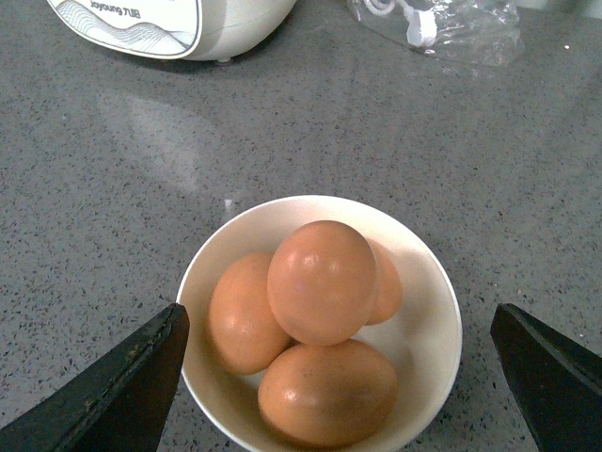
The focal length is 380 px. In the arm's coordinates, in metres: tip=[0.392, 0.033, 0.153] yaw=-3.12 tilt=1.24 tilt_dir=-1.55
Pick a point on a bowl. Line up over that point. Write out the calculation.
Bowl: at (420, 339)
Going straight down, the gripper lands at: (320, 382)
Gap right in the image ≈ 0.048 m
Gap up in the image ≈ 0.026 m
Image right, in the arm's axes = (cos(yaw), sin(yaw)) = (cos(-3.12), sin(-3.12)) = (-1.000, -0.022)
Image up, in the arm's axes = (-sin(yaw), cos(yaw)) = (0.022, -1.000)
Move = gap right * image right + gap up * image up = 0.048 * (-1.000, -0.022) + 0.026 * (0.022, -1.000) = (-0.047, -0.027) m
New position = tip + move = (0.392, 0.033) + (-0.047, -0.027) = (0.345, 0.006) m
Distance to move = sqrt((-0.047)^2 + (-0.027)^2) = 0.054 m
Lined up before moving (within 0.02 m)? 0.054 >= 0.02, so no
